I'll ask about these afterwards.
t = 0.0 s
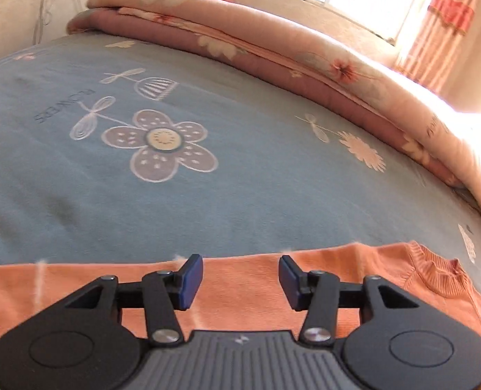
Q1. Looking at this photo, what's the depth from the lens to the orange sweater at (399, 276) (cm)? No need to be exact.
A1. 31 cm

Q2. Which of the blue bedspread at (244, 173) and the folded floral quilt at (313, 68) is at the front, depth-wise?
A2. the blue bedspread

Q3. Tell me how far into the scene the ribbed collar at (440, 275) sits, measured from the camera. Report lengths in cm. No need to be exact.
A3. 33 cm

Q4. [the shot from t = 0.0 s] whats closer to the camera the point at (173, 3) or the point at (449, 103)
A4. the point at (173, 3)

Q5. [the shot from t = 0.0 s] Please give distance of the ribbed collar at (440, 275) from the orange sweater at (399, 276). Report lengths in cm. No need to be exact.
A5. 12 cm

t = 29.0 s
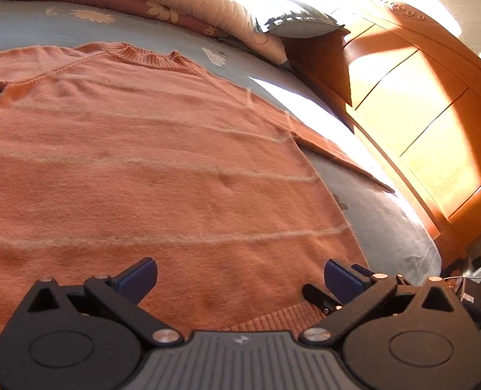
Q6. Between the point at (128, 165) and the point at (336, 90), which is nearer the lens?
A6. the point at (128, 165)

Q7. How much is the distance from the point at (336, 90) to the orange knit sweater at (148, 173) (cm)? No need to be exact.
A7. 93 cm

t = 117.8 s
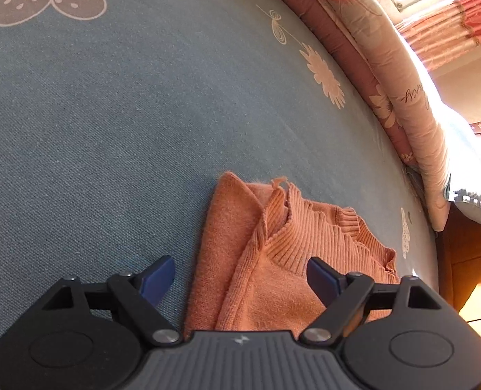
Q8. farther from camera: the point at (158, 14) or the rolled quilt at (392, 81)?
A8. the rolled quilt at (392, 81)

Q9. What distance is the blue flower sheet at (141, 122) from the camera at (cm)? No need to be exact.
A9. 16 cm

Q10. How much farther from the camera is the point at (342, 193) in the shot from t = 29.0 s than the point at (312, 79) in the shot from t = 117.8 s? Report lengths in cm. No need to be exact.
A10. 6 cm

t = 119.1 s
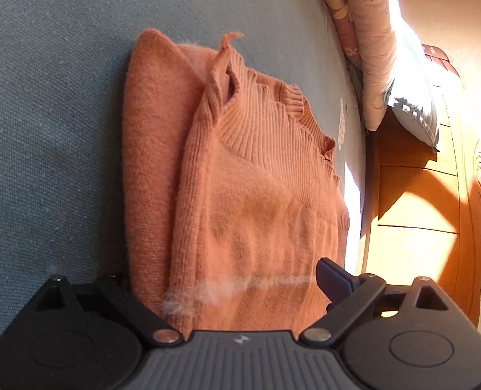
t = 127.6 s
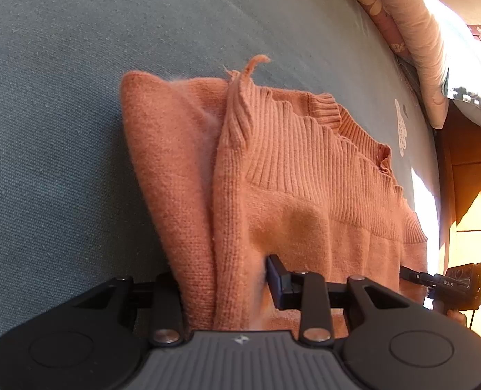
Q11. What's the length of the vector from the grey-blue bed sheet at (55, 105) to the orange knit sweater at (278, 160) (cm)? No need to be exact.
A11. 12 cm

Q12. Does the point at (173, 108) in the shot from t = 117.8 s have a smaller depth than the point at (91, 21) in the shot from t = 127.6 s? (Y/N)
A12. N

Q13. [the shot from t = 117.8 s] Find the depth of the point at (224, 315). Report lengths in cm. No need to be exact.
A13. 14 cm

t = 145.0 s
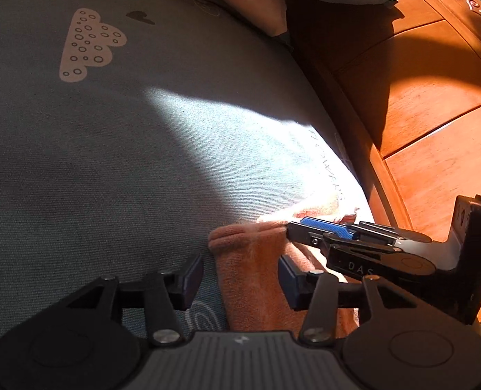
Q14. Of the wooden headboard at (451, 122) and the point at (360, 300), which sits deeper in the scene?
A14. the wooden headboard at (451, 122)

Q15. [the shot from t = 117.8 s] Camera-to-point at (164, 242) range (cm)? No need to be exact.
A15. 15 cm

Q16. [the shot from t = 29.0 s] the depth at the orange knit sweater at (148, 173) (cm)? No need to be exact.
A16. 24 cm

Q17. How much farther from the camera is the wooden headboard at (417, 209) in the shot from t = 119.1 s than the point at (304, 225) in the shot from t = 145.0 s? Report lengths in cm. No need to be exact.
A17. 63 cm

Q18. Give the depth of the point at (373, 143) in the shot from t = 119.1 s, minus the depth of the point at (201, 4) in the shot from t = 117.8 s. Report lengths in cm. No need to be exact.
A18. 73 cm

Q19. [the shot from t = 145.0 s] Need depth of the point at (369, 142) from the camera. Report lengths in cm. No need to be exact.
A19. 49 cm

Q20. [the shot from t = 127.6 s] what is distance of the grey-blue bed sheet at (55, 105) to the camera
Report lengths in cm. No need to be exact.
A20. 9 cm

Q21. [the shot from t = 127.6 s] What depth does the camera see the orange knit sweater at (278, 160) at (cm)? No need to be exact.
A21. 14 cm

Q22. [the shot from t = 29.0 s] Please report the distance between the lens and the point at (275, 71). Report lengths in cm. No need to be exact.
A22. 93 cm

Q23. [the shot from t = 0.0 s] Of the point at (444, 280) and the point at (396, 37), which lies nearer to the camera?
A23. the point at (444, 280)

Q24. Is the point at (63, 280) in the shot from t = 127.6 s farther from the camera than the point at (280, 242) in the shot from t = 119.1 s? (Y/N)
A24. N

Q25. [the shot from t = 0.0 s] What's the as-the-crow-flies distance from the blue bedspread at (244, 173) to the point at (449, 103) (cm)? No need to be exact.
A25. 239 cm

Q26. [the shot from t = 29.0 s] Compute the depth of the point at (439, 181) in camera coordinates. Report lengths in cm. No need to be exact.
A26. 61 cm

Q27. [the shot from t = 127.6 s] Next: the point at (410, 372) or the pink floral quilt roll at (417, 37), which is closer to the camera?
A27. the point at (410, 372)

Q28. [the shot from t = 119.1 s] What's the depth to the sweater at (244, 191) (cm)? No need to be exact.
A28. 15 cm

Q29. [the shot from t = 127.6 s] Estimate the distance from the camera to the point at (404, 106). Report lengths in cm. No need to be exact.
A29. 50 cm

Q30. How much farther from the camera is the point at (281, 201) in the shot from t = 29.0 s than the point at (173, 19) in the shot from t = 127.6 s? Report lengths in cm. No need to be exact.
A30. 19 cm

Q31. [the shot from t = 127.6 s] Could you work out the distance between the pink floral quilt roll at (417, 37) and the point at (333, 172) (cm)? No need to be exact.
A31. 62 cm

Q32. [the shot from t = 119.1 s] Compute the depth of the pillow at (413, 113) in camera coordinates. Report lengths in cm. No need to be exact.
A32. 73 cm

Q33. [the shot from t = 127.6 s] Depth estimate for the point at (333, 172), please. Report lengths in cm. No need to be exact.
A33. 19 cm

